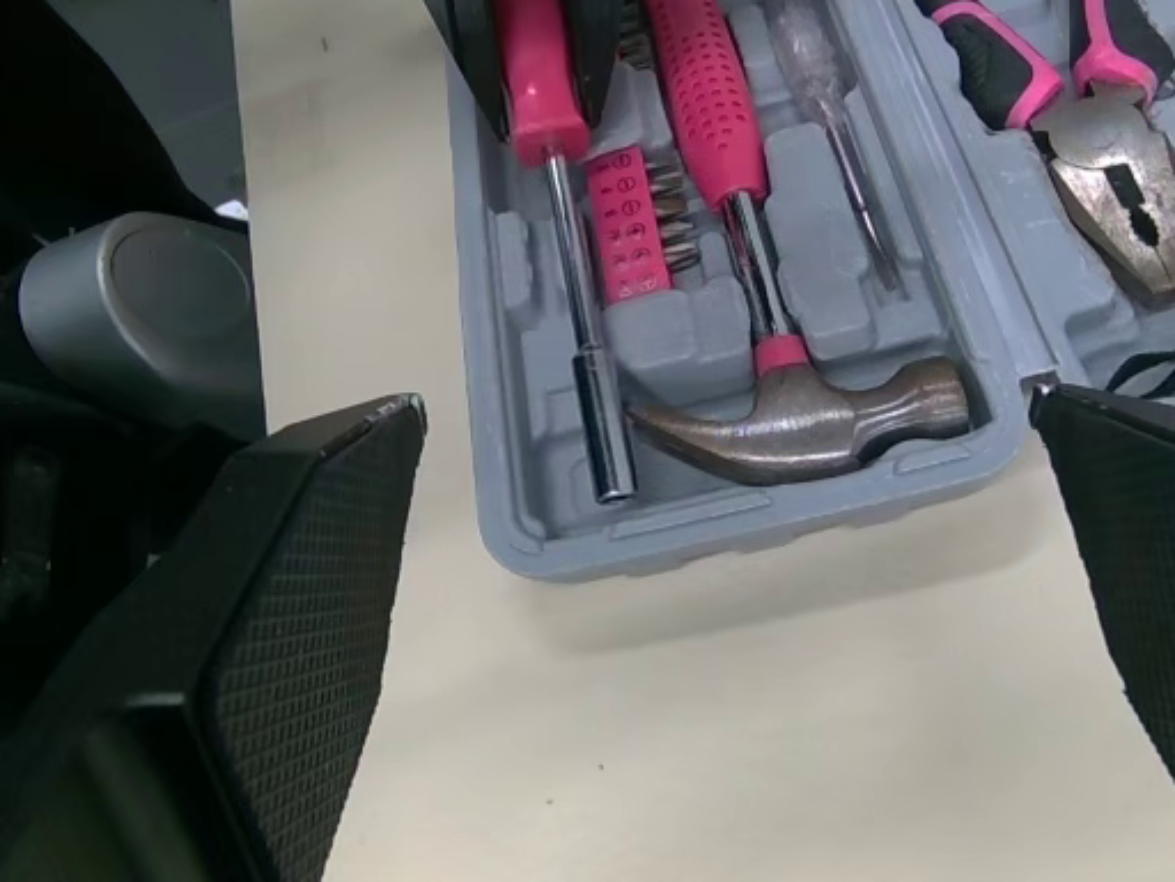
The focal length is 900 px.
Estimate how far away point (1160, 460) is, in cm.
7.8
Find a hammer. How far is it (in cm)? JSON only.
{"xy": [808, 428], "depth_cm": 19.4}
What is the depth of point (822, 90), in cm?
23.8
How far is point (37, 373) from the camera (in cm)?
35.5
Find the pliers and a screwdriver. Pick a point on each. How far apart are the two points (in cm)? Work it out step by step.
Pliers: at (1114, 168), depth ≈ 20.8 cm
Screwdriver: at (818, 72), depth ≈ 23.9 cm
Difference across the image ≈ 7.1 cm
Depth difference = 23.9 - 20.8 = 3.1 cm
Straight-line distance = √(difference across the image² + depth difference²) = √(7.1² + 3.1²) = 7.7 cm
